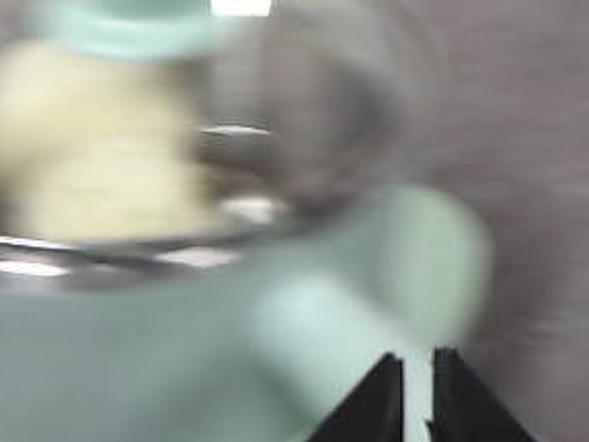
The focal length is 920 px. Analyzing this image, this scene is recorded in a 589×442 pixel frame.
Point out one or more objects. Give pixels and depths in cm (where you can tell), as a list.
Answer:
- glass lid (152, 75)
- buns (85, 138): 29.1 cm

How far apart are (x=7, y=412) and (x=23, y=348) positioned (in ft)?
0.096

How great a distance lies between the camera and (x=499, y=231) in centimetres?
42.1

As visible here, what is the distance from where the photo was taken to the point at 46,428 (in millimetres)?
247

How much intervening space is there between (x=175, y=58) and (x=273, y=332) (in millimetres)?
73

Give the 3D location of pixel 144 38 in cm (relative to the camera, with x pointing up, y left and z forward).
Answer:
(4.6, 3.7, 23.7)

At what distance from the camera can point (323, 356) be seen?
217mm

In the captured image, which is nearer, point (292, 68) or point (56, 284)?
point (56, 284)

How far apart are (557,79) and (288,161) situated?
260 mm

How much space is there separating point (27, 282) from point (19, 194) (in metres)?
0.095

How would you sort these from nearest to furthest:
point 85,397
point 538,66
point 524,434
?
1. point 524,434
2. point 85,397
3. point 538,66

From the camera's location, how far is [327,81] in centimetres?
30.3

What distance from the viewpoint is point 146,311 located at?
8.47 inches

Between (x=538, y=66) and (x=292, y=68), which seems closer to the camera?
(x=292, y=68)

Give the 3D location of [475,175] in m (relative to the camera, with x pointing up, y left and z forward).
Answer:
(0.022, -0.089, 0.452)

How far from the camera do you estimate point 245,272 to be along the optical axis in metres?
0.216

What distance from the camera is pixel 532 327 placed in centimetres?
37.6

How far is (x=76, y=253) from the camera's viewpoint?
20.7 cm
